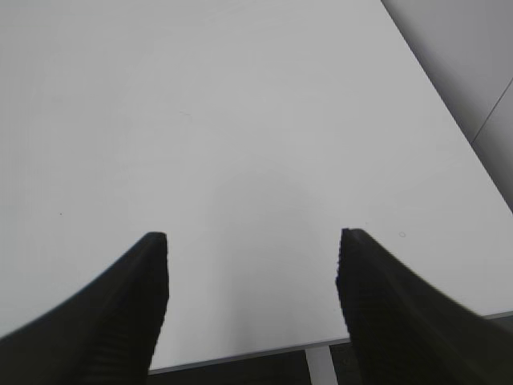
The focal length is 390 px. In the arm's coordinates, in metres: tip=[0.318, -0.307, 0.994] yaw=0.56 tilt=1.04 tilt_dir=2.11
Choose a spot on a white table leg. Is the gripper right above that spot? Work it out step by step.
White table leg: pixel (321, 366)
Where the gripper would land: (240, 379)
Gap right in the picture ≈ 0.066 m
Gap up in the picture ≈ 0.011 m
Picture right, in the arm's axes = (cos(yaw), sin(yaw)) = (cos(0.56), sin(0.56)) = (0.847, 0.531)
Picture up, in the arm's axes = (-sin(yaw), cos(yaw)) = (-0.531, 0.847)
Move = gap right × picture right + gap up × picture up = 0.066 × (0.847, 0.531) + 0.011 × (-0.531, 0.847) = (0.050, 0.044) m
Target = tip + move = (0.318, -0.307) + (0.050, 0.044) = (0.368, -0.263) m
Length of the move = √(0.050² + 0.044²) = 0.067 m
Lined up (within 0.02 m)? 0.067 ≥ 0.02, so no
